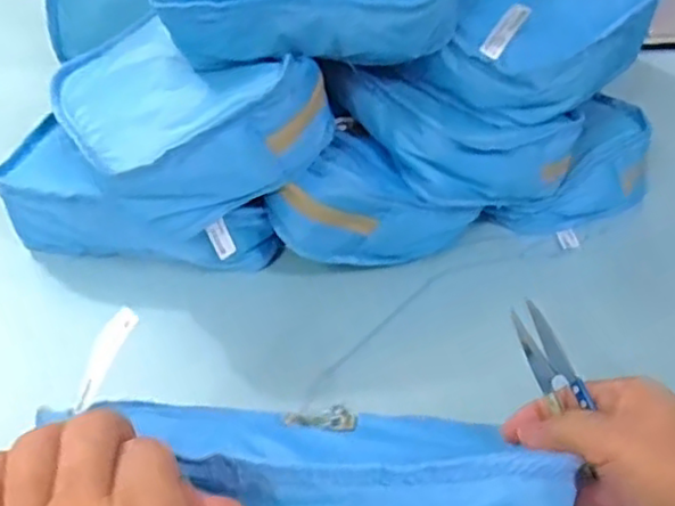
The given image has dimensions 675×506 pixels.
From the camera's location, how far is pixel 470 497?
266 mm

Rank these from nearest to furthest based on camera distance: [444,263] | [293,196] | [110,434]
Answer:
[110,434]
[293,196]
[444,263]

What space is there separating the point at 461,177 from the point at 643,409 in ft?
0.932

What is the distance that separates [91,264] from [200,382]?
0.571 feet

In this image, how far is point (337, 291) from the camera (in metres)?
0.588

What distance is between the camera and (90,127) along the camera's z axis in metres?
0.565

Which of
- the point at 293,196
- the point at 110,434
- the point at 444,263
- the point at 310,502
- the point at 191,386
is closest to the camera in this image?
the point at 110,434

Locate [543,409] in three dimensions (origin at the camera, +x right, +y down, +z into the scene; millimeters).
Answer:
(98, 75, 349)

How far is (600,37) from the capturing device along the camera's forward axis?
566mm

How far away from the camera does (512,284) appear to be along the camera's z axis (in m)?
0.588

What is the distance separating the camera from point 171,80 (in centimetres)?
57.5

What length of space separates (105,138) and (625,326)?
408 millimetres

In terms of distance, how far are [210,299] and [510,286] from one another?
0.771 ft

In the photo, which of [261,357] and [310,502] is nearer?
[310,502]

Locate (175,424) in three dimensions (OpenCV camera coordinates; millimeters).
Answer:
(-70, 75, 329)

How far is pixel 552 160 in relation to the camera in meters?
0.605

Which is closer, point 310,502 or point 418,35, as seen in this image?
point 310,502

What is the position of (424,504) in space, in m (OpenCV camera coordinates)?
(0.032, 0.091, 0.267)

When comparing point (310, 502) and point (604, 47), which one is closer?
point (310, 502)

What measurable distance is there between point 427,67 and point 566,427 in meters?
0.356

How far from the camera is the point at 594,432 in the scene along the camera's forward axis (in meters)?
0.302

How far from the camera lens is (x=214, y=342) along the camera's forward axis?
1.759ft

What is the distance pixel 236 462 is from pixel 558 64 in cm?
40.9
